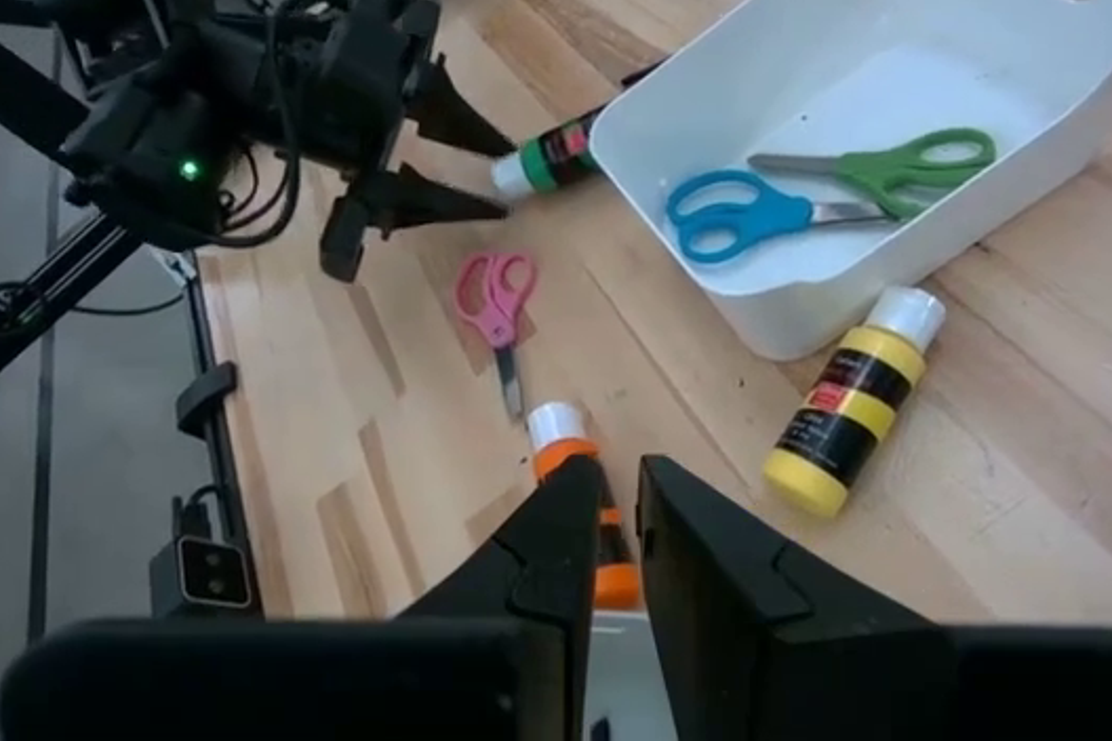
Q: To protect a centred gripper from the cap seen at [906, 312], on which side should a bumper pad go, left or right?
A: right
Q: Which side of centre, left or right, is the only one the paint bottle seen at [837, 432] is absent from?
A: left
